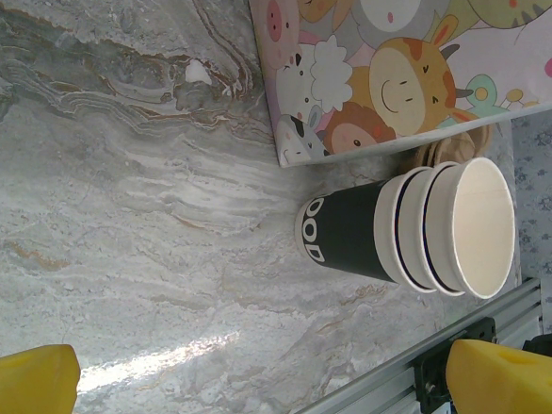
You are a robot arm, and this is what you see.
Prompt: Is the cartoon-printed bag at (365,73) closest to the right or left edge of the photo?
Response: right

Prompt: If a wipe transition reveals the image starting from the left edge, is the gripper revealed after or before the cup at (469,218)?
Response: before

